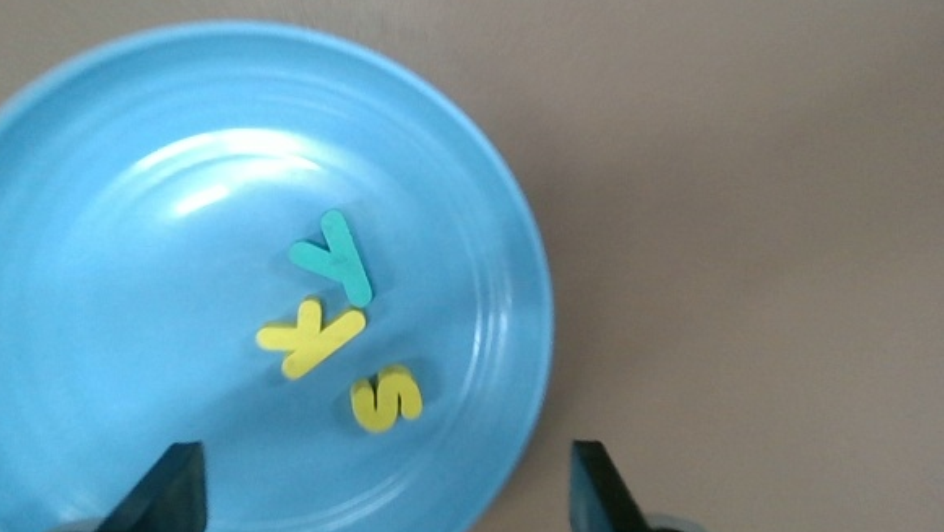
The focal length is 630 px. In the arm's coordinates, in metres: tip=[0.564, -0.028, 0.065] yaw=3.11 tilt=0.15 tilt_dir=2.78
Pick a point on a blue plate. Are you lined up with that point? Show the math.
Blue plate: pixel (101, 269)
Where the gripper would land: (376, 372)
Gap right in the image: about -0.089 m
Gap up in the image: about 0.041 m
Image right, in the arm's axes = (cos(yaw), sin(yaw)) = (cos(3.11), sin(3.11)) = (-1.000, 0.032)
Image up, in the arm's axes = (-sin(yaw), cos(yaw)) = (-0.032, -1.000)
Move = gap right * image right + gap up * image up = -0.089 * (-1.000, 0.032) + 0.041 * (-0.032, -1.000) = (0.088, -0.044) m
Target = tip + move = (0.564, -0.028) + (0.088, -0.044) = (0.652, -0.072) m
Distance to move = sqrt(0.088^2 + (-0.044)^2) = 0.098 m
Lined up (within 0.02 m)? 0.098 >= 0.02, so no
